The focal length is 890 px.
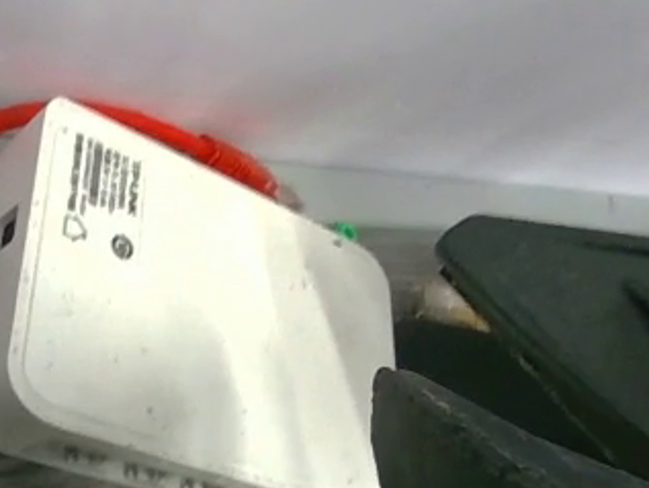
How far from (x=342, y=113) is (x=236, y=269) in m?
0.09

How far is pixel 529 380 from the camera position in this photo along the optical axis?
251mm

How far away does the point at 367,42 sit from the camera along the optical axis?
0.23m

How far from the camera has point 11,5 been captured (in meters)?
0.16

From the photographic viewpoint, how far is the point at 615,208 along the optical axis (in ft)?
1.45

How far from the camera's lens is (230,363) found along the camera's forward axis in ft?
0.58

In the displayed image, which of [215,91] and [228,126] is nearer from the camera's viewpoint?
[215,91]

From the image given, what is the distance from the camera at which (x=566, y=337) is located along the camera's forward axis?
0.18 meters

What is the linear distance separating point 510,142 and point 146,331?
20.1 centimetres

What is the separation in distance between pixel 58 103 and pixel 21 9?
0.02m

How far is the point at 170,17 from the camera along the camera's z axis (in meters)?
0.18

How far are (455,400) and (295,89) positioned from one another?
0.13 m

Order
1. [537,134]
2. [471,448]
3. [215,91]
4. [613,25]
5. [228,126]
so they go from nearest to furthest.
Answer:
[471,448] < [215,91] < [228,126] < [613,25] < [537,134]

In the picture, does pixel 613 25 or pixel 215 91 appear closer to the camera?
pixel 215 91

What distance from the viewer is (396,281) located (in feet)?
0.87

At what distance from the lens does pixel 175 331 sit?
16.9 cm

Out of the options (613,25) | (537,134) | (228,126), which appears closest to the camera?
(228,126)

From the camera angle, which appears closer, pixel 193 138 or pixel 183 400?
pixel 183 400

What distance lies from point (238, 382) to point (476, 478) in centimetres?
7.4

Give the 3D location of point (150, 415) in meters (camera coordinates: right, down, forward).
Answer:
(-0.032, 0.031, 0.157)

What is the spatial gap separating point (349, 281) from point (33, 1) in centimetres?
9.8

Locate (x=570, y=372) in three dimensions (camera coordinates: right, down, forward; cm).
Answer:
(4.3, 2.3, 17.4)

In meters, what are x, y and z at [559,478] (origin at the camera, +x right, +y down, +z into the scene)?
(0.024, 0.025, 0.099)
